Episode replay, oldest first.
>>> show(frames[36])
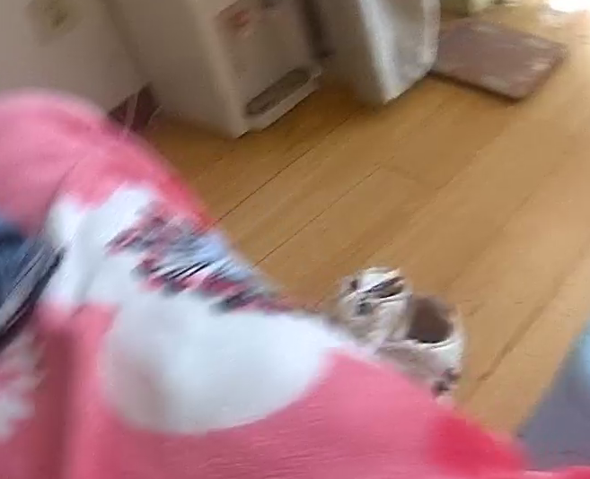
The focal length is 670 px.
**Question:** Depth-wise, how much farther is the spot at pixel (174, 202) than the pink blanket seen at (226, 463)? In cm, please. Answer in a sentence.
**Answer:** The camera's distance to the spot at pixel (174, 202) is greater than its distance to the pink blanket seen at (226, 463) by 14.1 cm.

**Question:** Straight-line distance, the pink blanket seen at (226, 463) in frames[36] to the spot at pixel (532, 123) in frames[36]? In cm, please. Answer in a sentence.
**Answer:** A straight line from the pink blanket seen at (226, 463) in frames[36] to the spot at pixel (532, 123) in frames[36] would be 105.2 cm long.

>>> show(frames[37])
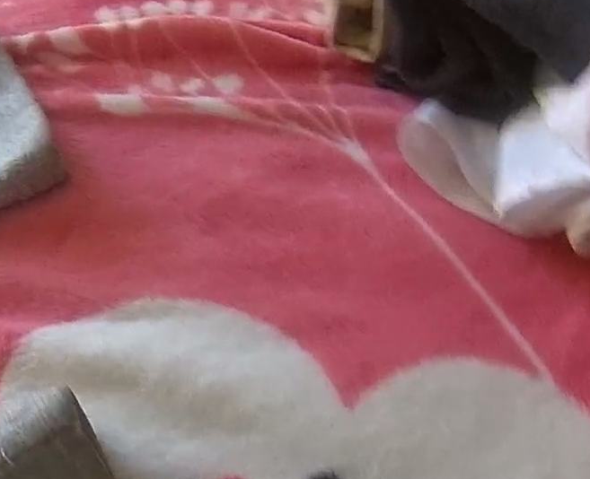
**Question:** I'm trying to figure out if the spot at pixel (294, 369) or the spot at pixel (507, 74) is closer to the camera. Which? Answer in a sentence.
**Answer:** Of the spot at pixel (507, 74) and the spot at pixel (294, 369), the one nearer the lens is the spot at pixel (294, 369).

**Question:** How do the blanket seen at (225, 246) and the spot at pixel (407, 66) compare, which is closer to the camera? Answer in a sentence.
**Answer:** Of the blanket seen at (225, 246) and the spot at pixel (407, 66), the shallower in depth is the blanket seen at (225, 246).

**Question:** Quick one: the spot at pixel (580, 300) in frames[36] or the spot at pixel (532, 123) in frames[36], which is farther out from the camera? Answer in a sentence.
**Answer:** Of the spot at pixel (532, 123) in frames[36] and the spot at pixel (580, 300) in frames[36], the camera is farther from the spot at pixel (532, 123) in frames[36].

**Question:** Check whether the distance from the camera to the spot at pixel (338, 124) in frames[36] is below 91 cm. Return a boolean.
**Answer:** False

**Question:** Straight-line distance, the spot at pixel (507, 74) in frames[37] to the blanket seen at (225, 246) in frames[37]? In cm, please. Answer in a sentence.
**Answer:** Taking depth into account, the spot at pixel (507, 74) in frames[37] and the blanket seen at (225, 246) in frames[37] are 13.3 cm apart.

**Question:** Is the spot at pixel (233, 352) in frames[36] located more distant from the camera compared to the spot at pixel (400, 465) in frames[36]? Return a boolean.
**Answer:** True

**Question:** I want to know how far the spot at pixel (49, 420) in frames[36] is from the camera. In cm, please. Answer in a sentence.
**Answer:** The distance from the camera to the spot at pixel (49, 420) in frames[36] is 22.2 cm.

